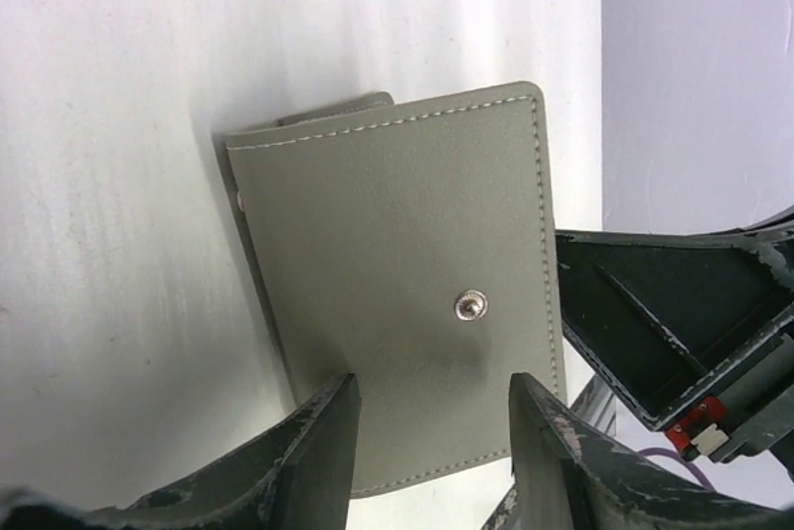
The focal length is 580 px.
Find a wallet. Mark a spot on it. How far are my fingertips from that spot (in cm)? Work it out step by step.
Where the fingertips would meet: at (431, 385), depth ≈ 14.9 cm
Wallet: at (396, 193), depth ≈ 12.9 cm
Forward = object depth - fingertip depth = 12.9 - 14.9 = -2.0 cm
Right of the fingertips ≈ -0.8 cm
Down from the fingertips ≈ -4.6 cm
Distance = √(forward² + right² + down²) = √((-2.0)² + (-0.8)² + (-4.6)²) = 5.1 cm
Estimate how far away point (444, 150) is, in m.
0.128
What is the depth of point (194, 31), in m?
0.126
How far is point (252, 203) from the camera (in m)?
0.128
